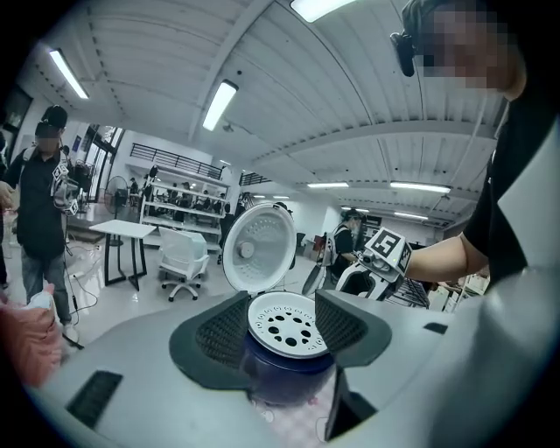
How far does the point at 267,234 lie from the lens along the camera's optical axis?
38.2 centimetres

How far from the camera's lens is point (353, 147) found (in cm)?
212.1

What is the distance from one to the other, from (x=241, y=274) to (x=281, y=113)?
2.411 m

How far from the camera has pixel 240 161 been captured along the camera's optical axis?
12.208 feet

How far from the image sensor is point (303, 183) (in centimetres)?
466.8

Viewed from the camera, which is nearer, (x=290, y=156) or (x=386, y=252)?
(x=386, y=252)

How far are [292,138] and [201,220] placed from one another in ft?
10.175

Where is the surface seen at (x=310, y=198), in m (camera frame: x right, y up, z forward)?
(1.264, 1.139, 5.151)

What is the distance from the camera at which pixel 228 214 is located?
3017 mm

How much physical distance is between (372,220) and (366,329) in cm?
618.3

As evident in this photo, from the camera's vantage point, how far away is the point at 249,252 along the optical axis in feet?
1.086

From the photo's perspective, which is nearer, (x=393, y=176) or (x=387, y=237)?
(x=387, y=237)

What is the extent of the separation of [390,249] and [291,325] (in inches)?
11.82

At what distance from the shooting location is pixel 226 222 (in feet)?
9.486

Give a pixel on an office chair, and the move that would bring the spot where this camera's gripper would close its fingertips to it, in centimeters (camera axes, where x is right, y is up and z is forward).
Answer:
(182, 258), offset (-109.3, -30.8, 117.9)

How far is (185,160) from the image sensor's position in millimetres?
5803

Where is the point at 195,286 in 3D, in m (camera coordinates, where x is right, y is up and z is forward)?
(-1.238, -0.897, 1.697)

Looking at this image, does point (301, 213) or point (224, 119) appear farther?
point (301, 213)

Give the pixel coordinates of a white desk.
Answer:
(122,230)
